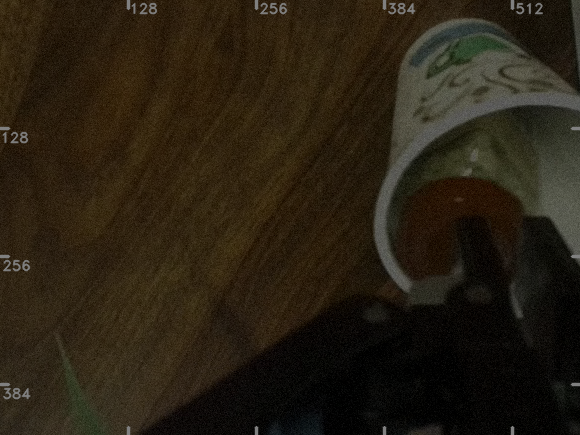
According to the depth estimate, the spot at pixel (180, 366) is 42.9 cm from the camera.
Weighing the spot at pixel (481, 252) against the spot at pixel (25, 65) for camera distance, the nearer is the spot at pixel (481, 252).
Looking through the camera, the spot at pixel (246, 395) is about 10.2 cm away.
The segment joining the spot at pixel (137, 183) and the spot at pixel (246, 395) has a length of 26.9 cm.
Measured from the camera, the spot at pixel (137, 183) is 36.0 cm away.
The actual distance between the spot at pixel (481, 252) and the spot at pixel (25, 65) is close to 25.1 cm.
